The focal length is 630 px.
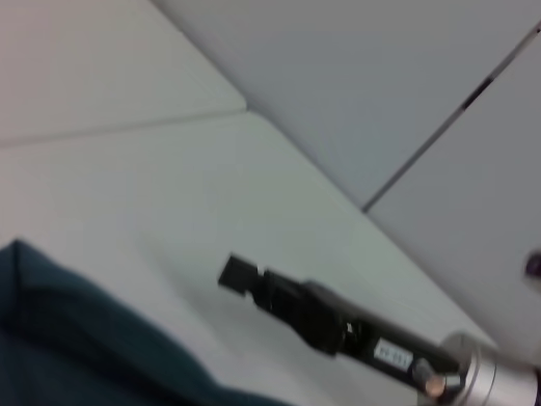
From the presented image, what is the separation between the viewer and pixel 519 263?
68.6cm

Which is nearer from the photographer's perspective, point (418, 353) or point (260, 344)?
point (418, 353)

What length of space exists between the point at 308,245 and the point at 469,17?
0.285 metres

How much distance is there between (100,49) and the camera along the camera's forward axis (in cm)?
67.5

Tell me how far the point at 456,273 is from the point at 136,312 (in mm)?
421

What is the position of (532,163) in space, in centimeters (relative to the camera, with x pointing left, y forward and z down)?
(-26.4, 66.0, -4.0)

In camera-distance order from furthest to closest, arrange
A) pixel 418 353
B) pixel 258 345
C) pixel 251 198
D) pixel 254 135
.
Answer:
1. pixel 254 135
2. pixel 251 198
3. pixel 258 345
4. pixel 418 353

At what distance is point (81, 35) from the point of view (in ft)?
2.207

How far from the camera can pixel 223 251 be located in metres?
0.539

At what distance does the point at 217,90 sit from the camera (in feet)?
2.531

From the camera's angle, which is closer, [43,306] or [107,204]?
[43,306]

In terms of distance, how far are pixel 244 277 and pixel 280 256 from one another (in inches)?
5.96

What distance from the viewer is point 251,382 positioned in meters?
0.446

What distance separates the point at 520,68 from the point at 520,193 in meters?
0.127

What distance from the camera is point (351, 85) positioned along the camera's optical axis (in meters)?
0.740

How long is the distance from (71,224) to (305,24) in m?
0.417

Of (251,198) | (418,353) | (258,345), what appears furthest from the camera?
(251,198)

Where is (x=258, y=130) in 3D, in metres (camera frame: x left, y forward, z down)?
(0.015, 0.755, -0.087)

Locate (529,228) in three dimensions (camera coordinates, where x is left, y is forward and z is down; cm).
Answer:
(-26.8, 67.5, 2.7)

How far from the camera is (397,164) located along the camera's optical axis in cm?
73.1

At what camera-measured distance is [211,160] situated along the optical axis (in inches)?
25.20

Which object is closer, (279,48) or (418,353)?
(418,353)

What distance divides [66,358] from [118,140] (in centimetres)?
25.2
